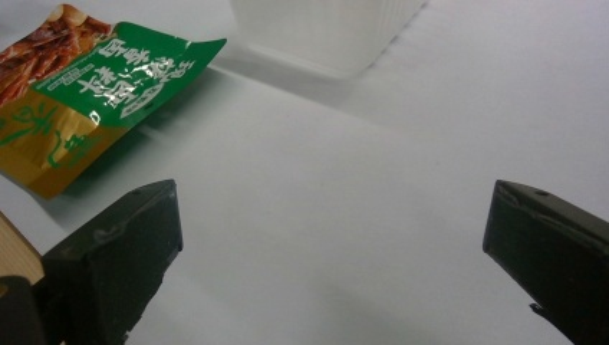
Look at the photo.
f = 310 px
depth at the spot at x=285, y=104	0.238 metres
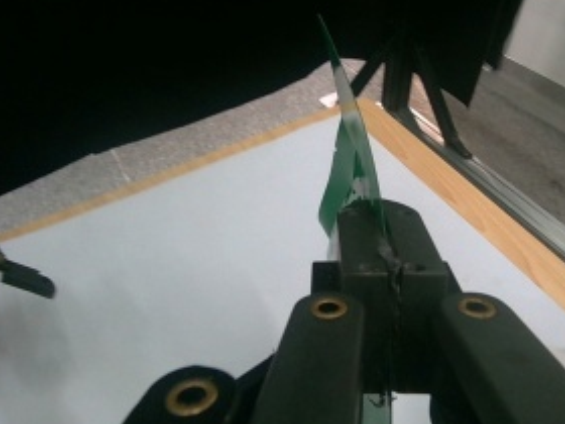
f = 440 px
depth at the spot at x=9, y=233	0.502 metres
